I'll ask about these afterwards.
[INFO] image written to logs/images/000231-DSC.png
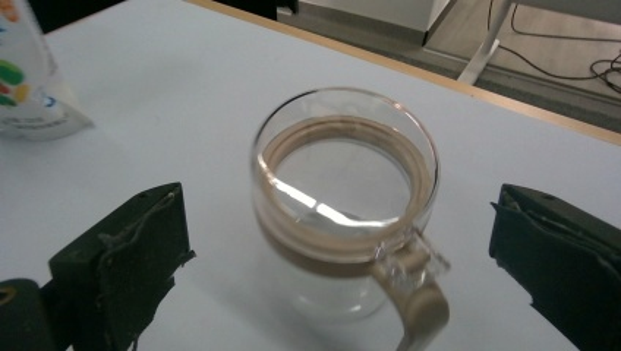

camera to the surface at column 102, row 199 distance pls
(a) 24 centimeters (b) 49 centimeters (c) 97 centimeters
a
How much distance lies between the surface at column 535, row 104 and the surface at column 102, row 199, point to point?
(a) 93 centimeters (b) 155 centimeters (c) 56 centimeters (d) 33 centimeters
b
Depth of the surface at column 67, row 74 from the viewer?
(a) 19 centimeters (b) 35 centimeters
b
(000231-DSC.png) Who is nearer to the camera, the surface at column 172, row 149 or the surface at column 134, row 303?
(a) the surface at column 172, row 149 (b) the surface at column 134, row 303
b
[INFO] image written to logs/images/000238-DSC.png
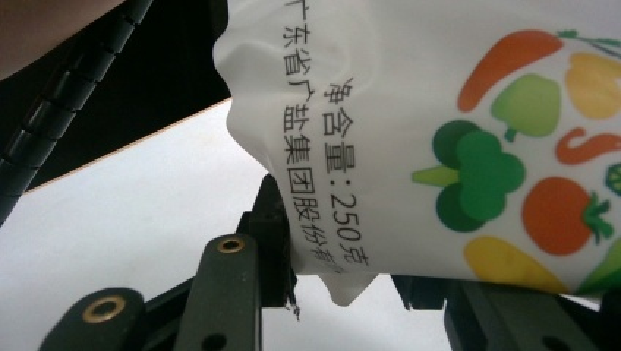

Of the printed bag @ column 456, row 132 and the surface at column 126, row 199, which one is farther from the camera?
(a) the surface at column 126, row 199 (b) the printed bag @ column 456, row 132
a
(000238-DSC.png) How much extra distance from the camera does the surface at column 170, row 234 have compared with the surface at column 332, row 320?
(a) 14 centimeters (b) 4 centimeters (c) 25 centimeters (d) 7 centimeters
d
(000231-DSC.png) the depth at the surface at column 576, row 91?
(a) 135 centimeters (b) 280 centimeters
a
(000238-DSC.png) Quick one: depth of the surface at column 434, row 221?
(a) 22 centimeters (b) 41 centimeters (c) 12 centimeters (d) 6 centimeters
d
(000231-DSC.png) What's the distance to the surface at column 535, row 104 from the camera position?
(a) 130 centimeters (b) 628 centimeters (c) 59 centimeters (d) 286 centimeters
a
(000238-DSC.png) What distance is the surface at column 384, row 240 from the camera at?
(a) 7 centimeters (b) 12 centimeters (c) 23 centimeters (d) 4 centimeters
a
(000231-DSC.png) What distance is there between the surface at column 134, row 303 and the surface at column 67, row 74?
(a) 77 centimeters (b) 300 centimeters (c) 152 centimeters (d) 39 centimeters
d
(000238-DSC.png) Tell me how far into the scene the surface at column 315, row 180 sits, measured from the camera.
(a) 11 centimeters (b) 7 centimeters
b
